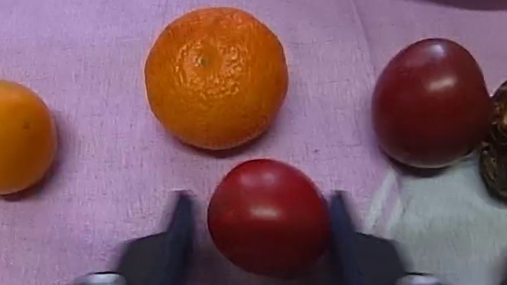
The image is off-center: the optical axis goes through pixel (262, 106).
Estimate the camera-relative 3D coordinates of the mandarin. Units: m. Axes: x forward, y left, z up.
(0.120, 0.012, 0.006)
